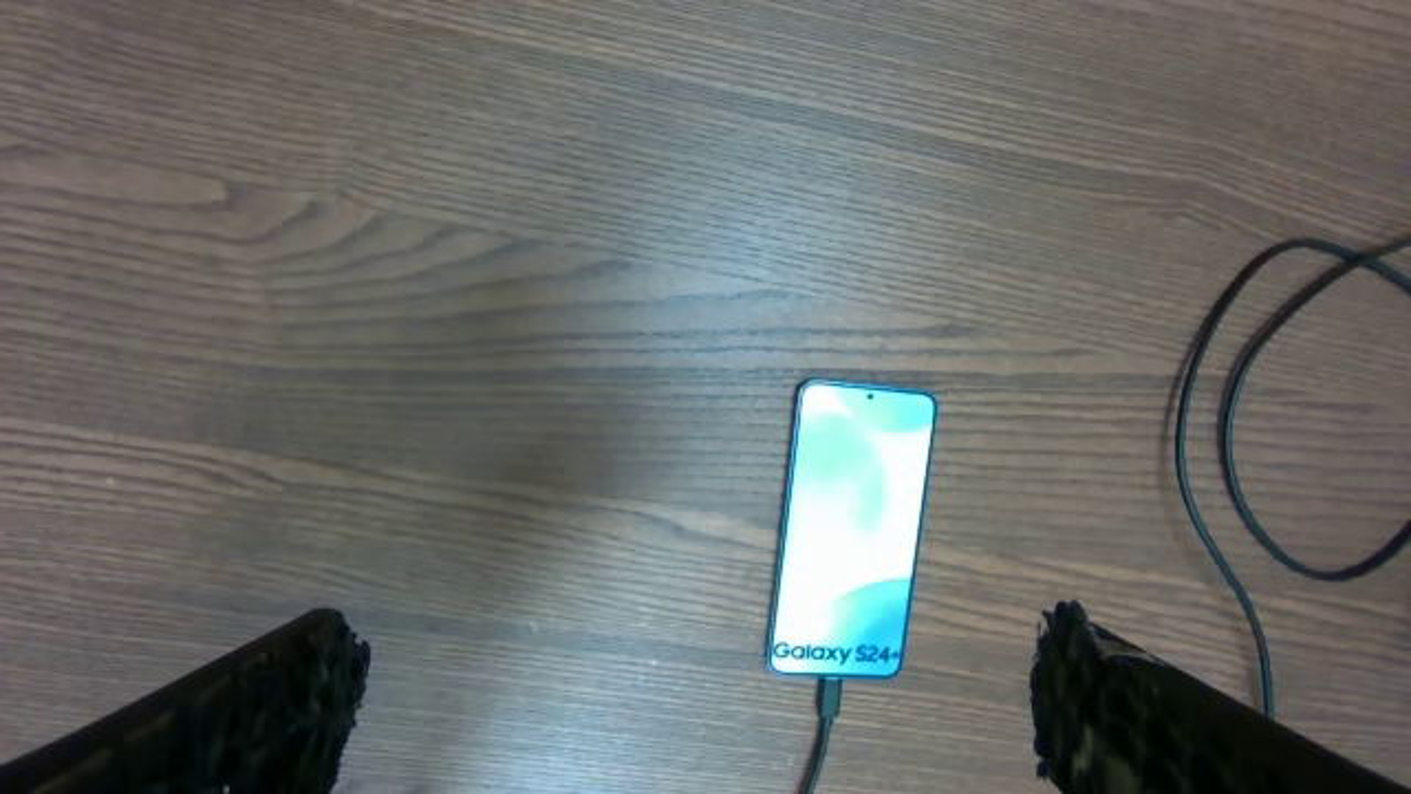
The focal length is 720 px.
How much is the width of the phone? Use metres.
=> 0.073
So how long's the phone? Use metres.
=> 0.157
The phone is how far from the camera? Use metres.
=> 0.373
